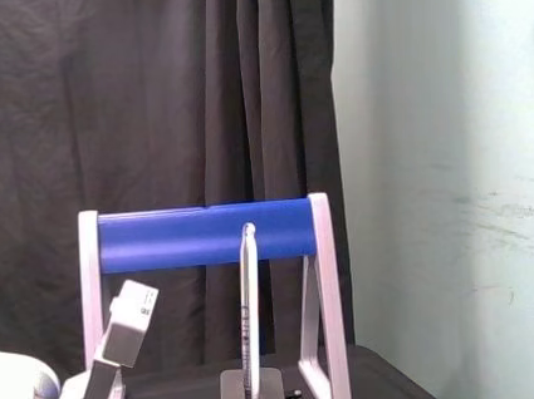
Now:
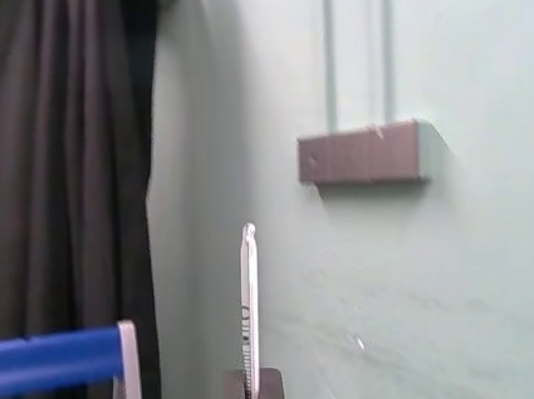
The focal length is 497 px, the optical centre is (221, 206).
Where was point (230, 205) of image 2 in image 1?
[434, 82]
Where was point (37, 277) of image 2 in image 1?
[214, 175]
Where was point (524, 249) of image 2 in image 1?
out of view
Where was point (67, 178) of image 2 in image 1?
[241, 65]
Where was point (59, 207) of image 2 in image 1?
[234, 99]
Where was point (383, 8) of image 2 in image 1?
out of view
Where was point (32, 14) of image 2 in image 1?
out of view
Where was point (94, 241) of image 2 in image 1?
[274, 126]
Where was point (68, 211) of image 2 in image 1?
[243, 103]
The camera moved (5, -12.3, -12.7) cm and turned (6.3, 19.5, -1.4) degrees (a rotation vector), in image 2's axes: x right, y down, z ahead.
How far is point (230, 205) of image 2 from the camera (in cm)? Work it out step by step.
In image 1: (434, 82)
Lens distortion: small
Corrected for the turn = (434, 82) rotated by (-6.3, -19.5, 1.4) degrees = (253, 149)
Disparity in y = 149 - 205 = -56 px
Pixels from centre = 149 - 206 = -57 px
Depth = (focal length × move down - pixels from centre × move ahead) / disparity = (497 × (-12.3) - (-57) × (-12.7)) / (-56) = (-6113.1 - 723.9) / (-56) = -6837 / (-56) = 122.1 cm
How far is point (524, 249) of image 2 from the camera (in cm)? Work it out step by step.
In image 1: out of view, so can't triangulate
Estimated depth ≈ 63.6 cm
